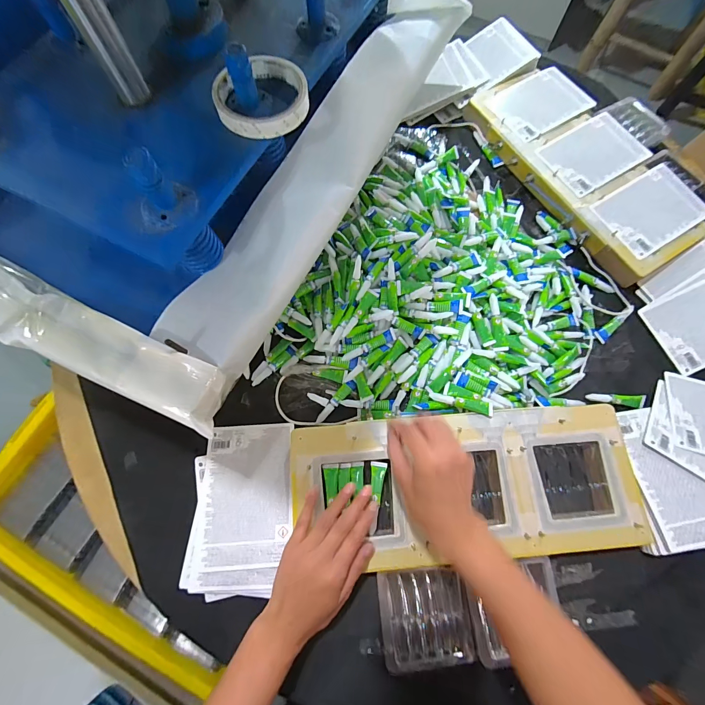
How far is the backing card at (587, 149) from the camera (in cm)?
58.1
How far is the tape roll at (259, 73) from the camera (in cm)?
32.8
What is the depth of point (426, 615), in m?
0.392
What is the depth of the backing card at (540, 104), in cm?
60.8
